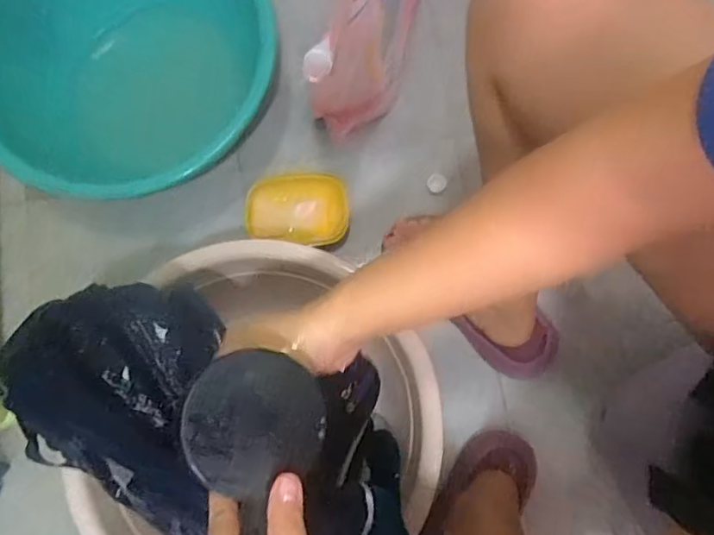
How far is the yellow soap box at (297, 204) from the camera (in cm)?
76.8
